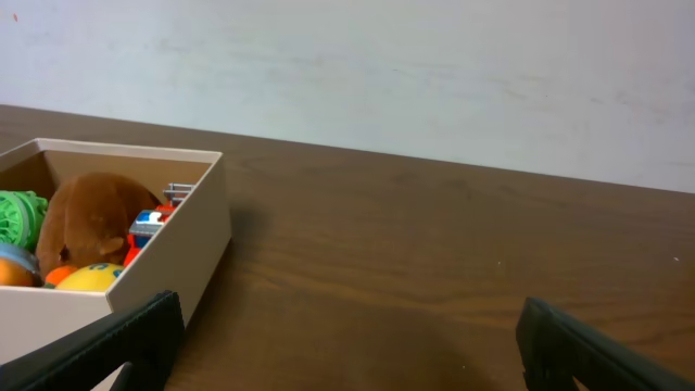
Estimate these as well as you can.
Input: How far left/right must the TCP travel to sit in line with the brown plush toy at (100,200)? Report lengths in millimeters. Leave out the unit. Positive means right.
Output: -202
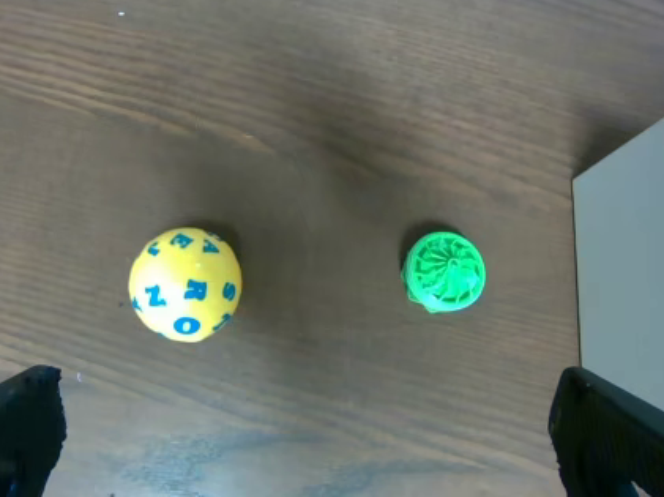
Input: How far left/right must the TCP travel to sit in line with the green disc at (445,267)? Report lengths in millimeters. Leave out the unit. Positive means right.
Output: 92
